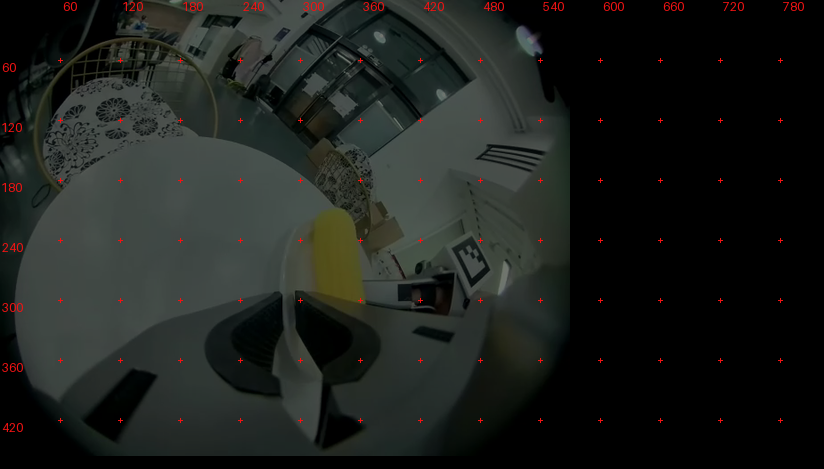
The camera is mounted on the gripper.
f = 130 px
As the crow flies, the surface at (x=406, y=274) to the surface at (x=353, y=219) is 4.22 m.
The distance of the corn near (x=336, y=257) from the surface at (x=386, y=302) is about 0.09 m.
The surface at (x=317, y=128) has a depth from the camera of 2.81 m.
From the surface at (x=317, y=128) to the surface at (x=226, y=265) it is 3.74 m.
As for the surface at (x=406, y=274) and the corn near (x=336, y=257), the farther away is the surface at (x=406, y=274).
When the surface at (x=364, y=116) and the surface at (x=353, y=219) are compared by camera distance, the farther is the surface at (x=364, y=116).
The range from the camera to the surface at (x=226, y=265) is 0.10 m.
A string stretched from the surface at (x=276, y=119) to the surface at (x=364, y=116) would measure 2.04 m.
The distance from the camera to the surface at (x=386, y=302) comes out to 0.13 m.
